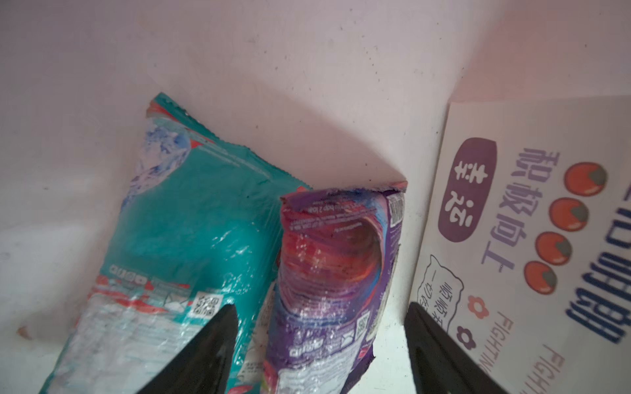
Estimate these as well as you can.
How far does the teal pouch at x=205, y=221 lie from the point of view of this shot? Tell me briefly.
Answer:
Roughly 10.3 cm from the viewpoint.
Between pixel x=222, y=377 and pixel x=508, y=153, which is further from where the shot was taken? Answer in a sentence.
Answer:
The more distant is pixel x=508, y=153.
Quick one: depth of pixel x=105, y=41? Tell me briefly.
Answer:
Roughly 9.5 cm.
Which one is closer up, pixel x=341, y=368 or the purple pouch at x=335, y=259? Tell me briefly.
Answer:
the purple pouch at x=335, y=259
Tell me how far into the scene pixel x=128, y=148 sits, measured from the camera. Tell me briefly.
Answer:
Roughly 10.9 cm from the viewpoint.
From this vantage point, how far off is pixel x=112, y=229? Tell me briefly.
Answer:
Close to 11.5 cm.
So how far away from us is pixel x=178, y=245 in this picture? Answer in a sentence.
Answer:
It's roughly 10.0 cm from the lens.
